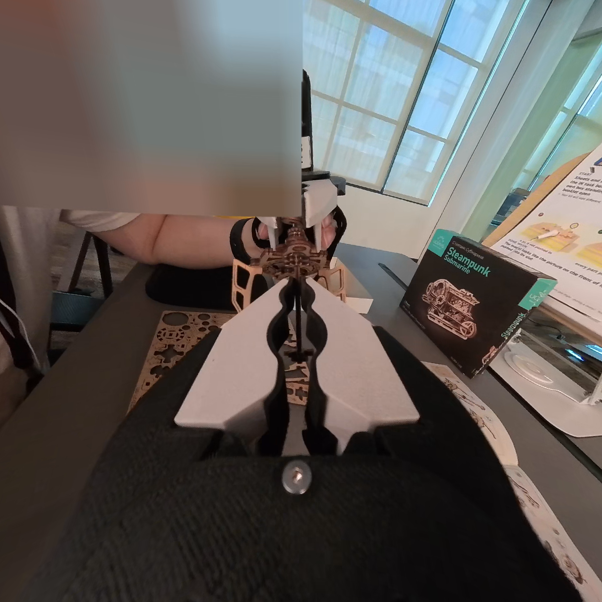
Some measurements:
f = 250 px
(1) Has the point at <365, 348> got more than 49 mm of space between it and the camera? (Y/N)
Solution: Y
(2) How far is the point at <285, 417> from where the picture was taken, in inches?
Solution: 10.0 in
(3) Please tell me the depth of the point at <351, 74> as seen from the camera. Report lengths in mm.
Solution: 2442 mm
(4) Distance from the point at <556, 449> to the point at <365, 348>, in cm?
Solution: 40.1 cm
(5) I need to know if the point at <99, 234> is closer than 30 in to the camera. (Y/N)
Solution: Y
